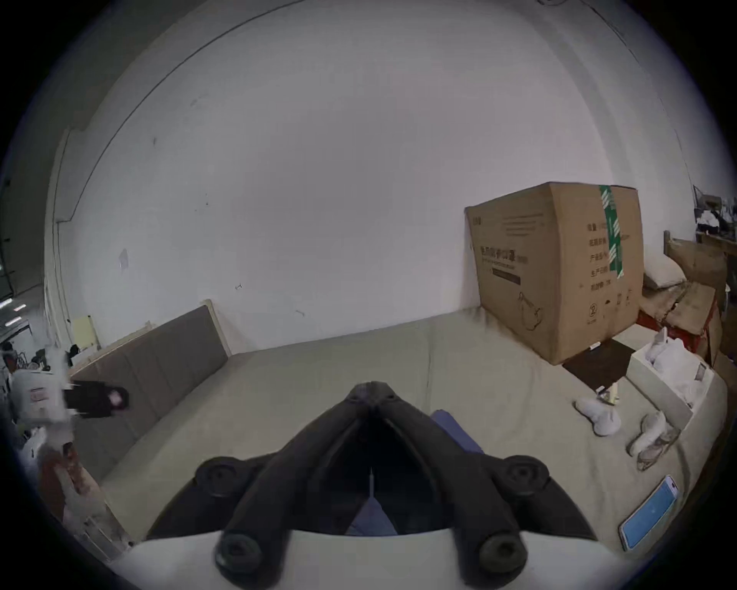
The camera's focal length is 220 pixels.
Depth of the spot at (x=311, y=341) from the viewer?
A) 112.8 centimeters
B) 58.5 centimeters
A) 112.8 centimeters

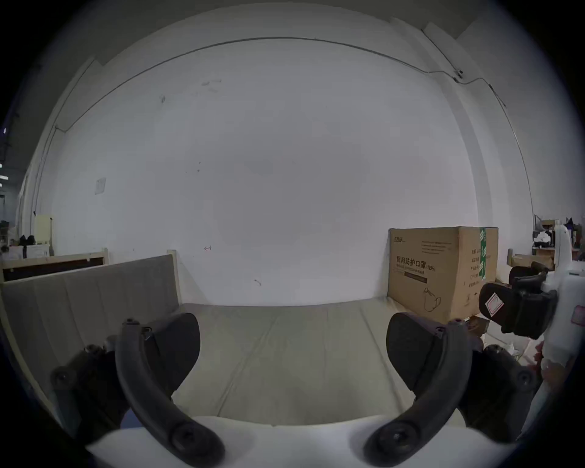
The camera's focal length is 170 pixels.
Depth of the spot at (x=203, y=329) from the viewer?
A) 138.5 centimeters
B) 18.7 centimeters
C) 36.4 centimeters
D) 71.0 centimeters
D) 71.0 centimeters

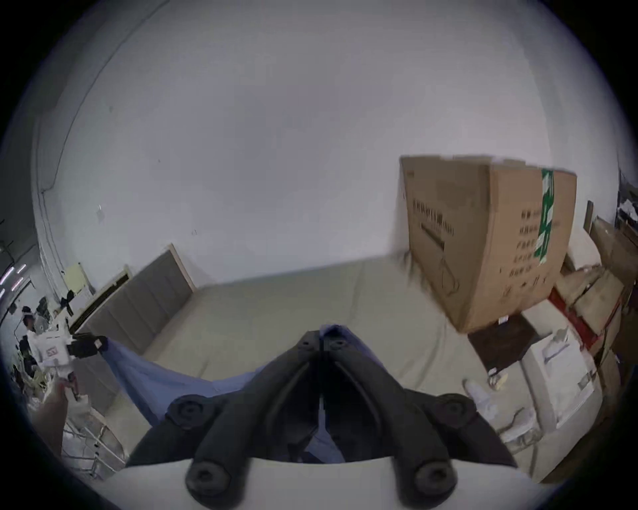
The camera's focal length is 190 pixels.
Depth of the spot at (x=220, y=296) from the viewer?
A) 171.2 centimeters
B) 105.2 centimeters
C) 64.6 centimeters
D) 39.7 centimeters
B) 105.2 centimeters

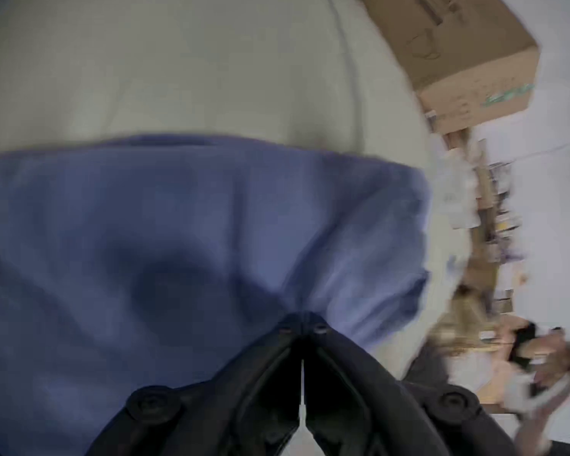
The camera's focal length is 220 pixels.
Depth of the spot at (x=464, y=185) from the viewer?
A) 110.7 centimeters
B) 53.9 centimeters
B) 53.9 centimeters

